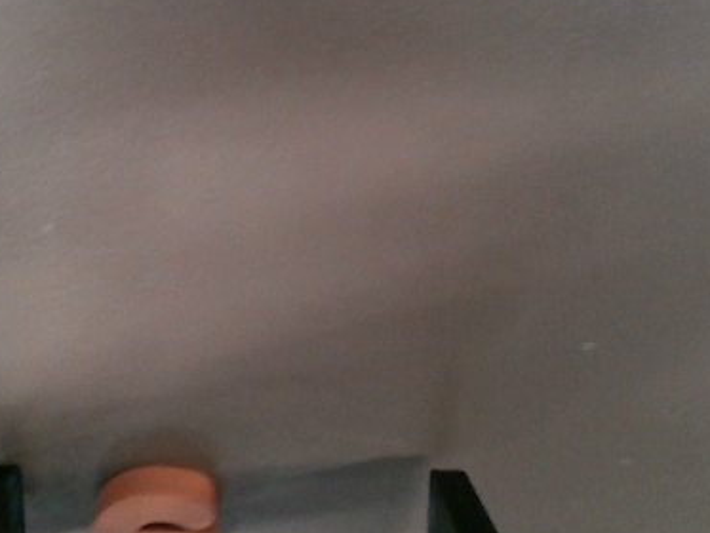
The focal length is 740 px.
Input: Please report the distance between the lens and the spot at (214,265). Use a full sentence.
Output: From the viewpoint of this photo, the spot at (214,265) is 0.131 m away.
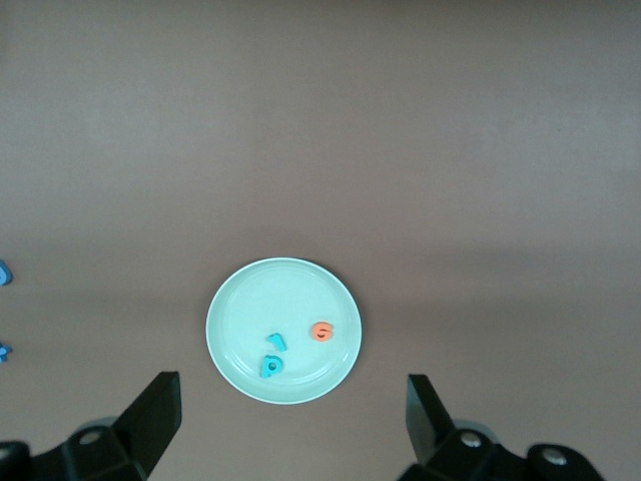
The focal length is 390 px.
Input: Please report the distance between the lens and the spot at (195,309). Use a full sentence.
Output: From the viewpoint of this photo, the spot at (195,309) is 0.517 m away.
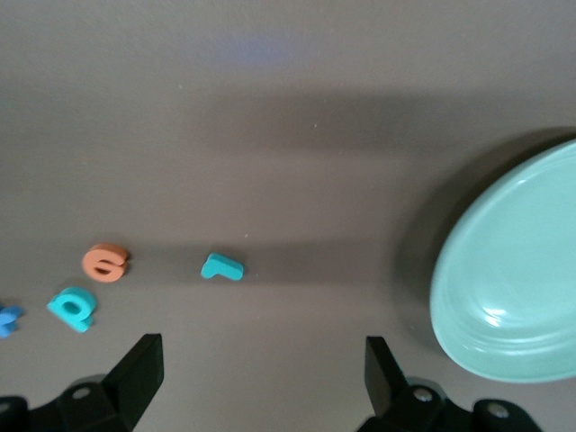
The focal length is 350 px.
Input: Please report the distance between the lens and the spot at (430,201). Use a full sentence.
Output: From the viewpoint of this photo, the spot at (430,201) is 0.226 m away.
